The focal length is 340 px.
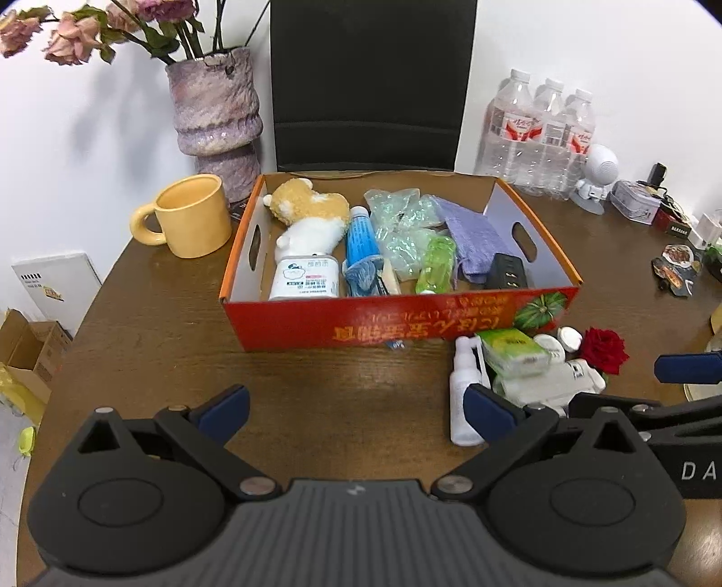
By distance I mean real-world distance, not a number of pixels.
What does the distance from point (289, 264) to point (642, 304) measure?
0.481 m

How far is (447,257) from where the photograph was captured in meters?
0.352

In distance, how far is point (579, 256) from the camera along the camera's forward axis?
0.425 m

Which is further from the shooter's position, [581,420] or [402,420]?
[402,420]

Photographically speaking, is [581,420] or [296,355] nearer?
[581,420]

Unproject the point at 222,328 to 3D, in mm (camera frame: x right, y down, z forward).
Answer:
(-137, 24, 320)

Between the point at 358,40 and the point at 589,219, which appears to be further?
the point at 589,219

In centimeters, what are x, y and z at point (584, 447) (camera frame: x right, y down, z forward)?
(5.6, 3.6, 6.5)

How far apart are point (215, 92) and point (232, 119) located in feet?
0.157

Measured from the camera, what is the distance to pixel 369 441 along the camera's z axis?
0.811 ft

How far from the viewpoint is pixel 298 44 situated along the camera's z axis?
0.314 meters

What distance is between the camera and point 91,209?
1.847 feet

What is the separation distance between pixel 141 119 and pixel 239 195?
10.54 inches

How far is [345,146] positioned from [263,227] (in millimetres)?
160

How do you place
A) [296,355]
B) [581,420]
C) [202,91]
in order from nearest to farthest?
[581,420]
[296,355]
[202,91]

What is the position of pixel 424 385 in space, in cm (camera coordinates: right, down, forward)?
(5.7, 7.0, 28.2)

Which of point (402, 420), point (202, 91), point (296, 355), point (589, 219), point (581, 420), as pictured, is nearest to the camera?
point (581, 420)

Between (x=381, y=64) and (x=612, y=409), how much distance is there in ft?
1.369

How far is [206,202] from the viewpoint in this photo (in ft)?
1.162

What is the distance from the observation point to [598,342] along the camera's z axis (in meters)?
0.277

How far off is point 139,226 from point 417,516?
0.459m

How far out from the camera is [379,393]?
277 millimetres

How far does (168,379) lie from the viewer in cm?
27.6
